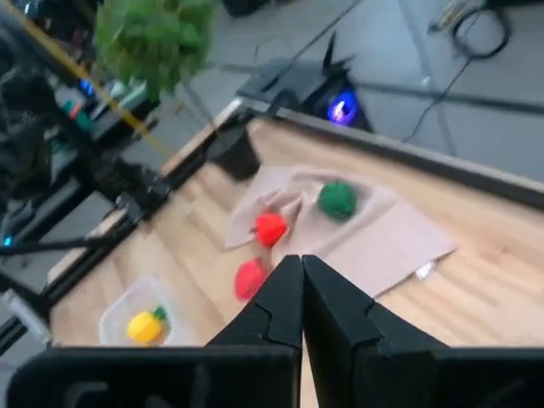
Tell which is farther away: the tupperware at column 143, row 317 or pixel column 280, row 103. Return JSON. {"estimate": "pixel column 280, row 103"}
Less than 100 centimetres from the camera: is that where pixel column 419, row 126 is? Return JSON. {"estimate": false}
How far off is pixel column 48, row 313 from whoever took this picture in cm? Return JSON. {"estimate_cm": 87.0}
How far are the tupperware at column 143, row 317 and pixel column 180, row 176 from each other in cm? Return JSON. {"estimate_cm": 44.3}
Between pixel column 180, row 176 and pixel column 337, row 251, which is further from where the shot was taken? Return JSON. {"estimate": "pixel column 180, row 176"}
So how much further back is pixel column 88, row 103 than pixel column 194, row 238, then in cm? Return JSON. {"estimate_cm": 55.2}
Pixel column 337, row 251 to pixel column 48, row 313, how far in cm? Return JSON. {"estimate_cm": 73.3}
